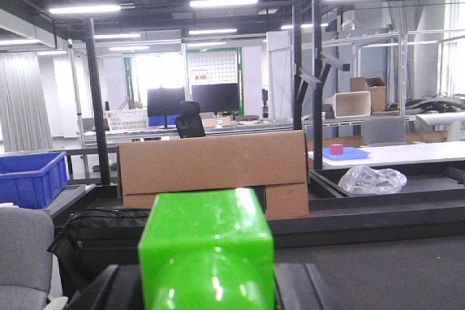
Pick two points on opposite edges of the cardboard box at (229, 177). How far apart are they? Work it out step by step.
Actual size ≈ 44.5 cm
Endpoints: (121, 185), (305, 173)
Apparent size = √((305 − 121)² + (185 − 173)²) = 184 px
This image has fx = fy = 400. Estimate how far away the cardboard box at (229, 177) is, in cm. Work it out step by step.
Distance from the camera = focal length × actual size ÷ apparent size = 400 × 44.5 ÷ 184 = 96.7 cm
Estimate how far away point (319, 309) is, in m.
0.085
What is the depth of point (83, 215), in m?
0.830
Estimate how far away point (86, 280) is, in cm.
81.4
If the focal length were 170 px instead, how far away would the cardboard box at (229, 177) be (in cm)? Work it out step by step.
Distance from the camera = focal length × actual size ÷ apparent size = 170 × 44.5 ÷ 184 = 41.1 cm
